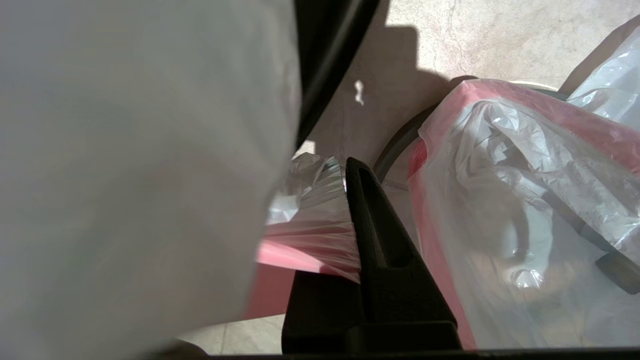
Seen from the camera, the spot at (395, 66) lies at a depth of 31 centimetres.
